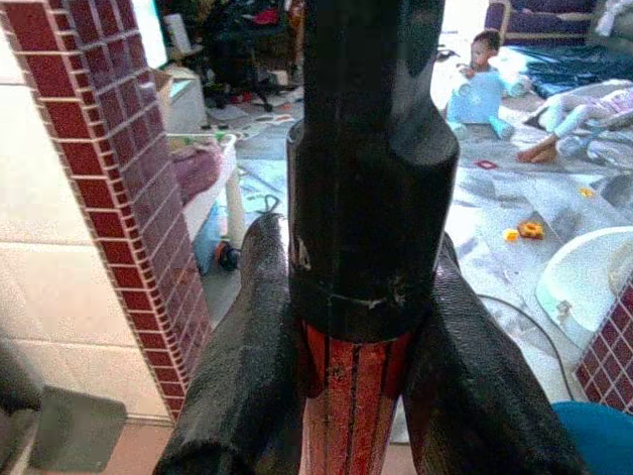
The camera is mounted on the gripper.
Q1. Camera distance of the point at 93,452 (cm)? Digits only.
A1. 80

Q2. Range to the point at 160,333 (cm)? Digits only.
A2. 67

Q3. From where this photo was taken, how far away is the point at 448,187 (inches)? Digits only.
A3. 2

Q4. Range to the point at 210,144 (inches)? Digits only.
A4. 36

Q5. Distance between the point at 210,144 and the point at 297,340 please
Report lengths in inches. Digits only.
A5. 36

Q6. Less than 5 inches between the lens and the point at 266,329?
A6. yes

